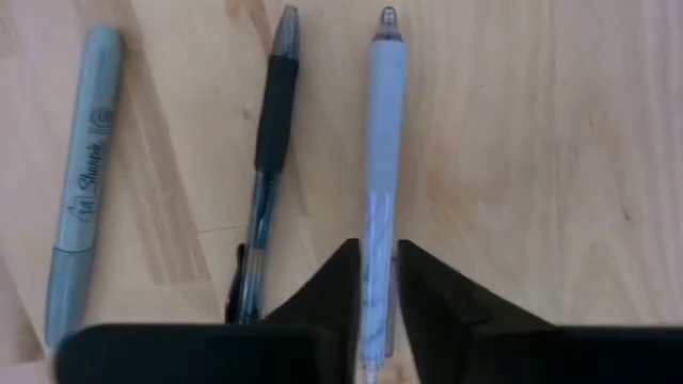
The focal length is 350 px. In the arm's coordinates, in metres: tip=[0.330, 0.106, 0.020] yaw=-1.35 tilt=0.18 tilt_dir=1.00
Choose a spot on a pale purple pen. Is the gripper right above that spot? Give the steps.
Pale purple pen: pixel (385, 160)
Spot straight below the gripper: (377, 242)
Error right in the picture ≈ 0.002 m
Error up in the picture ≈ 0.028 m
Picture right, in the arm's axes = (cos(yaw), sin(yaw)) = (cos(-1.35), sin(-1.35)) = (0.219, -0.976)
Picture up, in the arm's axes = (-sin(yaw), cos(yaw)) = (0.976, 0.219)
Move = error right × picture right + error up × picture up = 0.002 × (0.219, -0.976) + 0.028 × (0.976, 0.219) = (0.028, 0.004) m
Goal = tip + move = (0.330, 0.106) + (0.028, 0.004) = (0.358, 0.110) m
Length of the move = √(0.028² + 0.004²) = 0.028 m
Lined up (within 0.02 m)? 0.028 ≥ 0.02, so no
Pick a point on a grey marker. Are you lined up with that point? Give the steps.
Grey marker: pixel (86, 182)
Spot straight below the gripper: (377, 242)
Error right in the picture ≈ -0.111 m
Error up in the picture ≈ 0.017 m
Picture right, in the arm's axes = (cos(yaw), sin(yaw)) = (cos(-1.35), sin(-1.35)) = (0.219, -0.976)
Picture up, in the arm's axes = (-sin(yaw), cos(yaw)) = (0.976, 0.219)
Move = error right × picture right + error up × picture up = -0.111 × (0.219, -0.976) + 0.017 × (0.976, 0.219) = (-0.008, 0.112) m
Goal = tip + move = (0.330, 0.106) + (-0.008, 0.112) = (0.322, 0.218) m
Length of the move = √((-0.008)² + 0.112²) = 0.112 m
Lined up (within 0.02 m)? 0.112 ≥ 0.02, so no
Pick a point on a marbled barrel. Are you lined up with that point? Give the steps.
Marbled barrel: pixel (376, 280)
Spot straight below the gripper: (377, 242)
Error right in the picture ≈ -0.001 m
Error up in the picture ≈ -0.012 m
Picture right, in the arm's axes = (cos(yaw), sin(yaw)) = (cos(-1.35), sin(-1.35)) = (0.219, -0.976)
Picture up, in the arm's axes = (-sin(yaw), cos(yaw)) = (0.976, 0.219)
Move = error right × picture right + error up × picture up = -0.001 × (0.219, -0.976) + (-0.012) × (0.976, 0.219) = (-0.012, -0.002) m
Goal = tip + move = (0.330, 0.106) + (-0.012, -0.002) = (0.318, 0.104) m
Length of the move = √((-0.012)² + (-0.002)²) = 0.012 m
Lined up (within 0.02 m)? 0.012 < 0.02, so yes
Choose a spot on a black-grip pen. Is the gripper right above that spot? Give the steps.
Black-grip pen: pixel (271, 139)
Spot straight below the gripper: (377, 242)
Error right in the picture ≈ -0.038 m
Error up in the picture ≈ 0.034 m
Picture right, in the arm's axes = (cos(yaw), sin(yaw)) = (cos(-1.35), sin(-1.35)) = (0.219, -0.976)
Picture up, in the arm's axes = (-sin(yaw), cos(yaw)) = (0.976, 0.219)
Move = error right × picture right + error up × picture up = -0.038 × (0.219, -0.976) + 0.034 × (0.976, 0.219) = (0.025, 0.045) m
Goal = tip + move = (0.330, 0.106) + (0.025, 0.045) = (0.355, 0.151) m
Length of the move = √(0.025² + 0.045²) = 0.051 m
Lined up (within 0.02 m)? 0.051 ≥ 0.02, so no
